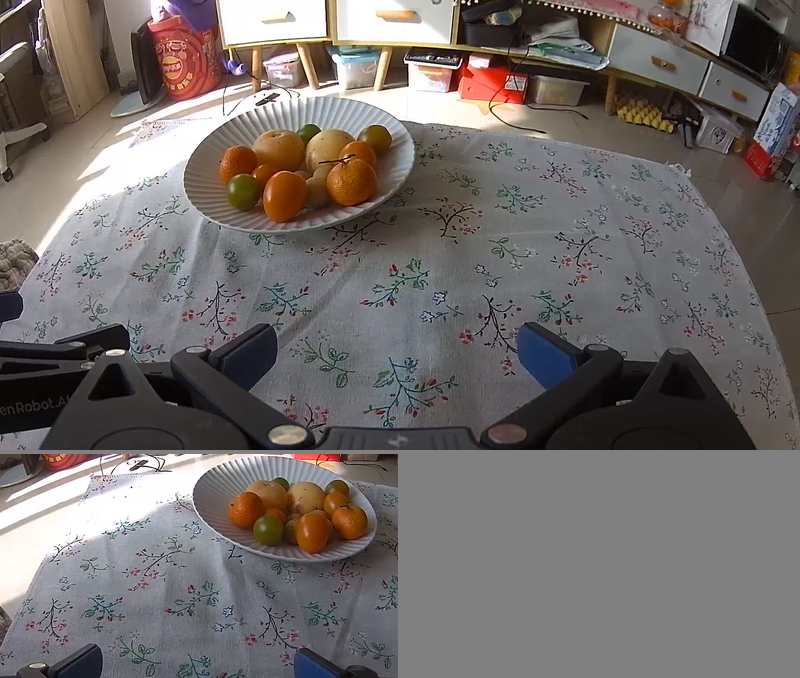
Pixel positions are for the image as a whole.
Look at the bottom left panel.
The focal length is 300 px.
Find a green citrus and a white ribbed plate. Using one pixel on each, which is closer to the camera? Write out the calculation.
Green citrus: at (268, 529), depth ≈ 26.7 cm
White ribbed plate: at (215, 494), depth ≈ 33.5 cm
Comparison: 26.7 < 33.5
Closer: green citrus
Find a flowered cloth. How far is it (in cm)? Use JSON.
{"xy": [168, 594], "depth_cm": 26.8}
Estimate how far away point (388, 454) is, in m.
1.205
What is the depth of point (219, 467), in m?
0.360
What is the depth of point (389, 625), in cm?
23.3
